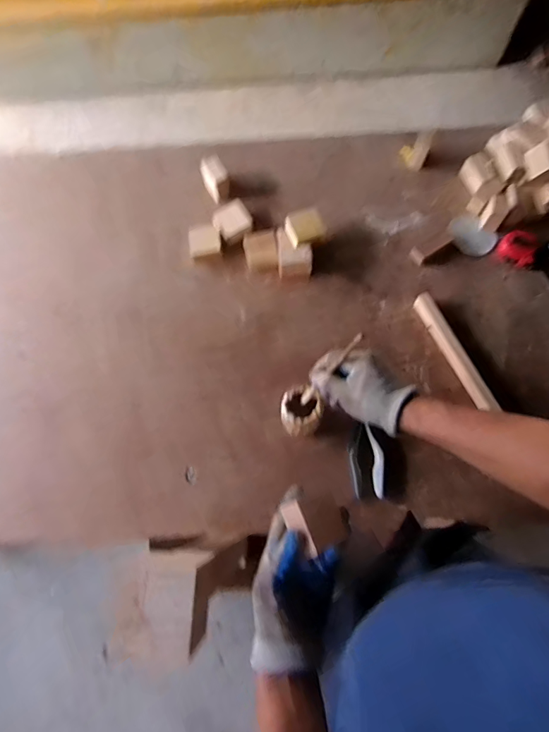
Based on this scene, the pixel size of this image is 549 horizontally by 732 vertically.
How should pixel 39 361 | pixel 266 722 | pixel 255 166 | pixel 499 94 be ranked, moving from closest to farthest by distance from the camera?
1. pixel 266 722
2. pixel 39 361
3. pixel 255 166
4. pixel 499 94

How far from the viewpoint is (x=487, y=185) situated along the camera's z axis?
2.683ft

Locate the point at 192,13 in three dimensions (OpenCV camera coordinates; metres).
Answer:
(-0.320, -1.375, 1.636)

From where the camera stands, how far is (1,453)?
0.75 metres

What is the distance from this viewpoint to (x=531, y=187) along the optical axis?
0.79 metres

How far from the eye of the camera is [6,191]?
91.1cm

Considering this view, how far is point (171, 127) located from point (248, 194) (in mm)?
1114

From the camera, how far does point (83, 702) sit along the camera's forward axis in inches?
49.49

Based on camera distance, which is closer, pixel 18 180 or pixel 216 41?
pixel 18 180

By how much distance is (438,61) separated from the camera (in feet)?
5.66

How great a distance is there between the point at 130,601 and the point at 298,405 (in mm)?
345

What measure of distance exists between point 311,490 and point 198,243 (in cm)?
50.6

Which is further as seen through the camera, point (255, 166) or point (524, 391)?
point (255, 166)

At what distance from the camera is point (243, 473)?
713 mm

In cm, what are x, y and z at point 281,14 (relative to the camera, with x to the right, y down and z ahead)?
(2.6, -135.9, 162.3)

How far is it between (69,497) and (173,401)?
0.24m

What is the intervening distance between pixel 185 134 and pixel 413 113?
1009 millimetres

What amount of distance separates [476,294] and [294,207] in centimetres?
40.5

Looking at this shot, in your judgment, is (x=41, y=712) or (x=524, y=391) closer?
(x=524, y=391)

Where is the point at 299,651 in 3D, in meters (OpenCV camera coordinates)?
(0.026, 0.300, 0.440)

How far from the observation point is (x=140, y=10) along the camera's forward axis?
161.7cm

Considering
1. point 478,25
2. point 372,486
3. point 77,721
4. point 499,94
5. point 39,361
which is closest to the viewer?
point 372,486

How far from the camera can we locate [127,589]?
54.9 centimetres
